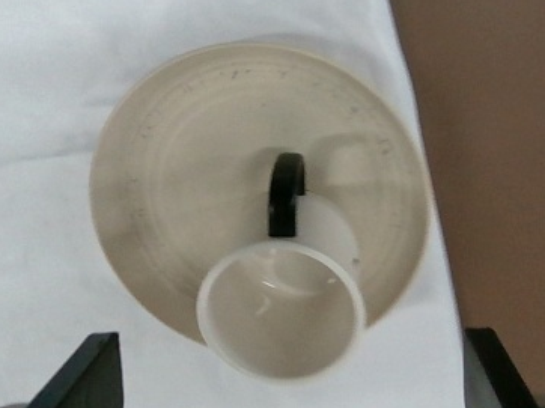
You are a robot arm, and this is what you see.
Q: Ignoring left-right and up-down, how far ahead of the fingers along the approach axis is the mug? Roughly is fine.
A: 9 in.
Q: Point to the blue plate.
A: The camera can't see the blue plate from here.
